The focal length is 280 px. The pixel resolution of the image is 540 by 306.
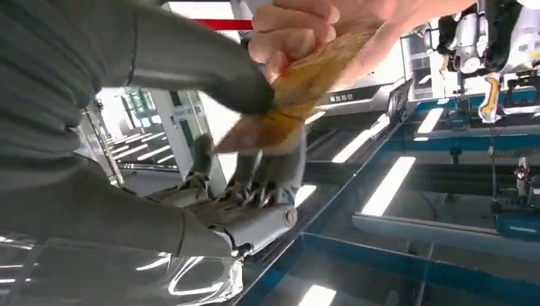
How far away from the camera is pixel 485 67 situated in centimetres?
160.8
